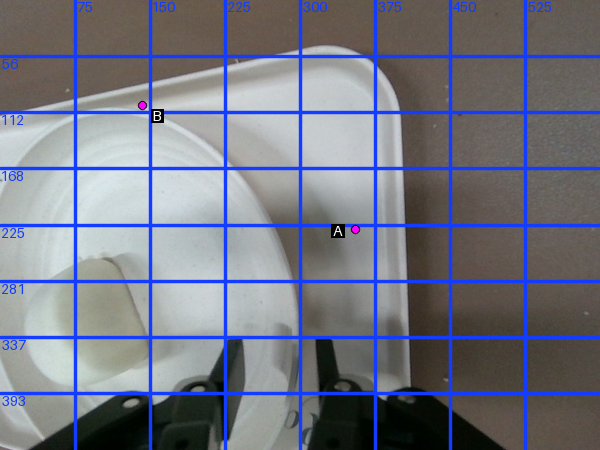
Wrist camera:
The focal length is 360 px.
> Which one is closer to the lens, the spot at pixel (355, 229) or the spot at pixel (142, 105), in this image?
Comparing the spot at pixel (355, 229) and the spot at pixel (142, 105), the smaller distance from the camera belongs to the spot at pixel (355, 229).
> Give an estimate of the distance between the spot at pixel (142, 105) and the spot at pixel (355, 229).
Measured point to point, the spot at pixel (142, 105) and the spot at pixel (355, 229) are 0.13 meters apart.
